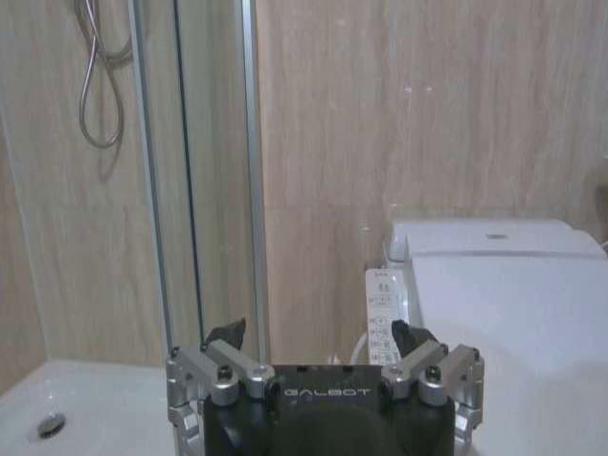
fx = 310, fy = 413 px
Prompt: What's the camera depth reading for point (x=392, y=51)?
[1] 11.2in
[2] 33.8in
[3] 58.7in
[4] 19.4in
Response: 2

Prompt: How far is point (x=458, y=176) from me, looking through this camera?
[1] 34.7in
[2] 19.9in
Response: 1

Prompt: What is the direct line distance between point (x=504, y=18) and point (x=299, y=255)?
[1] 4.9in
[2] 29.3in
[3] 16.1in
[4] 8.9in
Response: 2

